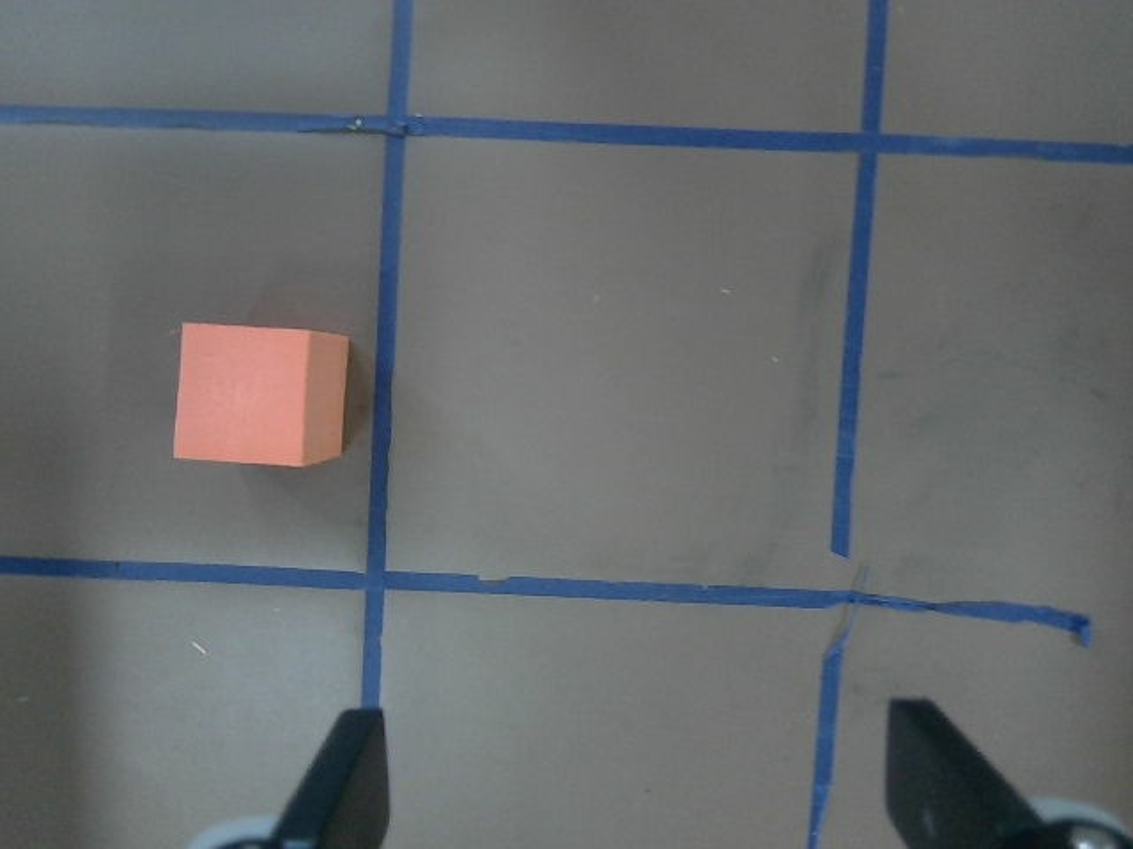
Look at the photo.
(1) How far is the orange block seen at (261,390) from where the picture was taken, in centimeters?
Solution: Around 37.1 centimeters.
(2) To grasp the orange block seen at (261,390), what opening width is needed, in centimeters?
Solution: roughly 7.9 centimeters
